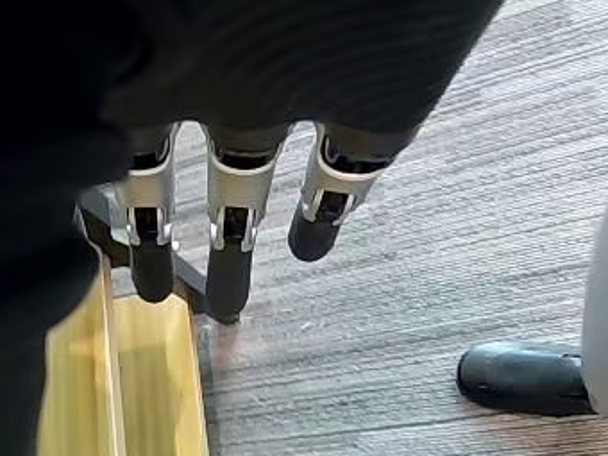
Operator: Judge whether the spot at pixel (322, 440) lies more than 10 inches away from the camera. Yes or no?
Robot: yes
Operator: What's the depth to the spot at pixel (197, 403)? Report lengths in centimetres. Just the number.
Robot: 50.2
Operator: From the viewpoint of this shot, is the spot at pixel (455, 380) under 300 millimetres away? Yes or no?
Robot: no
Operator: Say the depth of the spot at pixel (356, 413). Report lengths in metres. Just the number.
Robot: 0.564
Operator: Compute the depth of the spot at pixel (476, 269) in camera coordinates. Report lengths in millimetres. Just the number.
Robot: 594
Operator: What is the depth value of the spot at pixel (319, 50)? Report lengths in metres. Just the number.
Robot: 0.067
